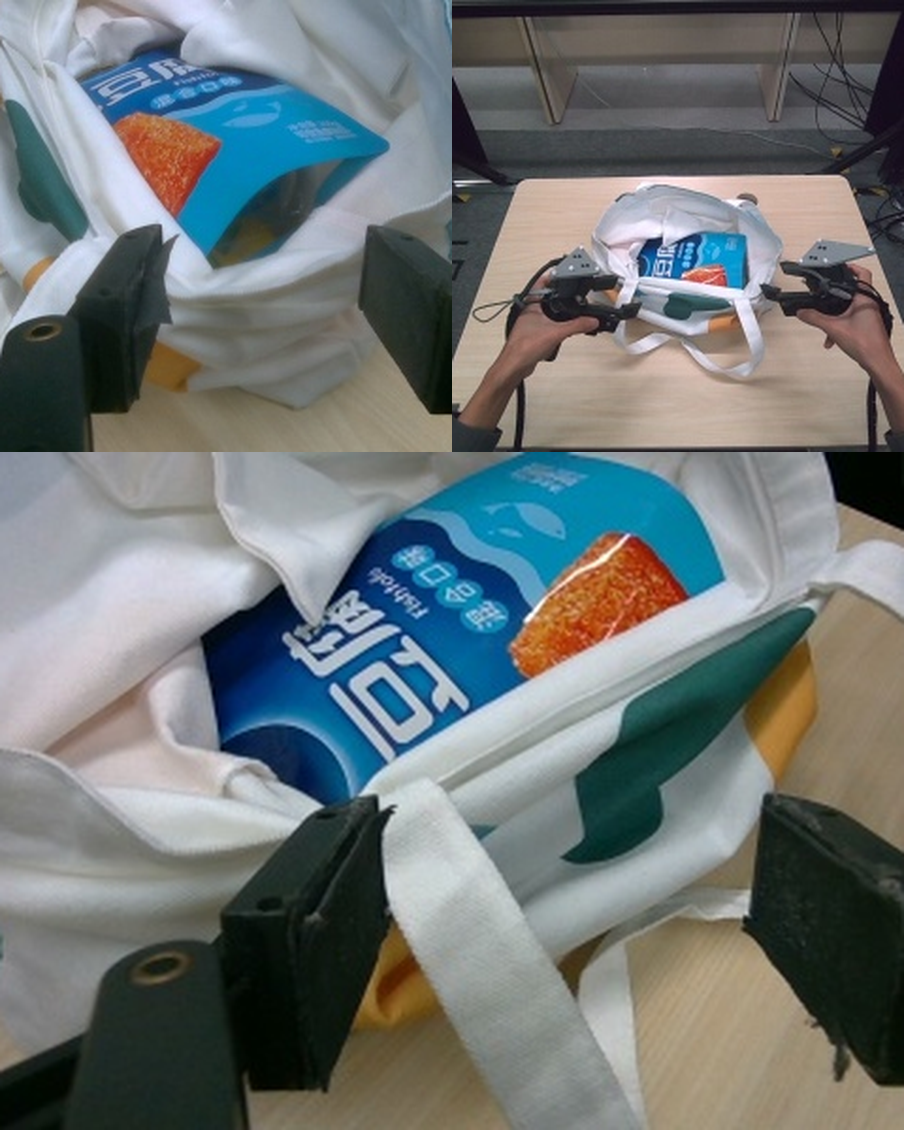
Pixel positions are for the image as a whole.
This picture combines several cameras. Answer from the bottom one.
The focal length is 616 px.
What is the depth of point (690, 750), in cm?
19.5
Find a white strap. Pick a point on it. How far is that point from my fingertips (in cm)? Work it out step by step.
Where the fingertips would meet: pixel (575, 832), depth ≈ 11.4 cm
White strap: pixel (476, 948), depth ≈ 12.4 cm
Forward = object depth - fingertip depth = 12.4 - 11.4 = 1.0 cm
Right of the fingertips ≈ -1.9 cm
Down from the fingertips ≈ 2.4 cm
Straight-line distance = √(forward² + right² + down²) = √(1.0² + (-1.9)² + 2.4²) = 3.2 cm
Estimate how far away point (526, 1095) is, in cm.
12.1
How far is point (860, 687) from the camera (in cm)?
34.5
